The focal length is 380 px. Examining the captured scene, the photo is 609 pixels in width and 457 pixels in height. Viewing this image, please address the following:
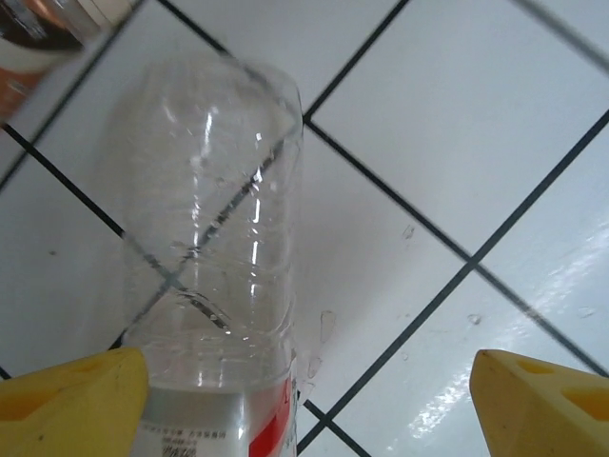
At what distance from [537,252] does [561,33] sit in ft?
0.311

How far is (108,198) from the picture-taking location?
0.186 m

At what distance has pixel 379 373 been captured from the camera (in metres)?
0.173

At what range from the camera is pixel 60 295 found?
0.625 feet

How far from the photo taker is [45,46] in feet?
0.526

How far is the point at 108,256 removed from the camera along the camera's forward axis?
0.613 ft

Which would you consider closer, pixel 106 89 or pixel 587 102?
pixel 587 102

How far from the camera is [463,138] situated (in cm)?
16.6

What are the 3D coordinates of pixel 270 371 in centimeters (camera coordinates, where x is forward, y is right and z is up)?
(12.5, -1.1, -4.7)

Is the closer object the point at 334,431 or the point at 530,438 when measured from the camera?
the point at 530,438

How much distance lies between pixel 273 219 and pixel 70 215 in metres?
0.104

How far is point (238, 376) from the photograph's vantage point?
0.119m

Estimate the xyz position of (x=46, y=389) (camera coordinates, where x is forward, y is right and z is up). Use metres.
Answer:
(0.070, -0.048, -0.030)

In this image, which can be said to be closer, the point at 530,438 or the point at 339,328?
the point at 530,438

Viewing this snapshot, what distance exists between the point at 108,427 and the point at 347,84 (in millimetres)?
155

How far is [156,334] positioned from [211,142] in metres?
0.098

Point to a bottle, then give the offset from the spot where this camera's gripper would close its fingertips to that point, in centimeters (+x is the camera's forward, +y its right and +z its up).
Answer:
(210, 238), offset (8.6, -4.5, 3.0)

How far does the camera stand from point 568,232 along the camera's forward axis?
0.162m
